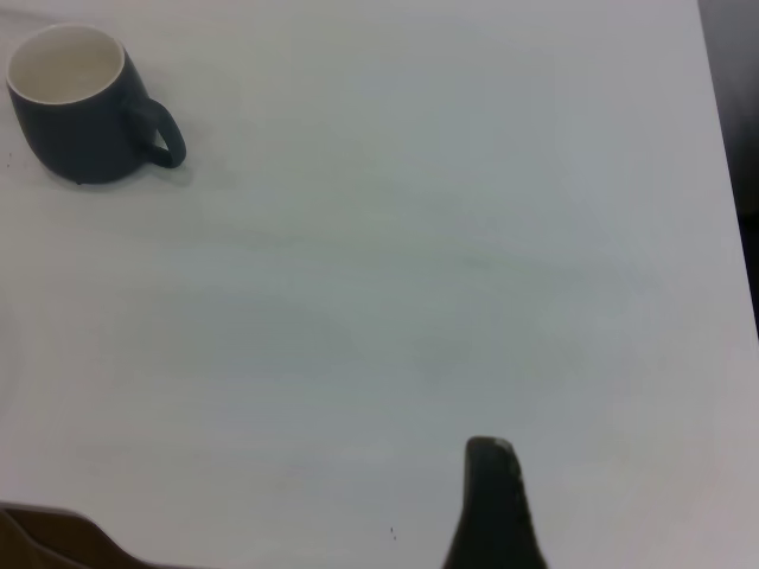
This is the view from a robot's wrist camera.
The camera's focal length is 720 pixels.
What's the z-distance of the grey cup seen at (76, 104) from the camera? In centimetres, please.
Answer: 48.6 centimetres
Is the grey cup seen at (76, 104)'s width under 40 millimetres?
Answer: no
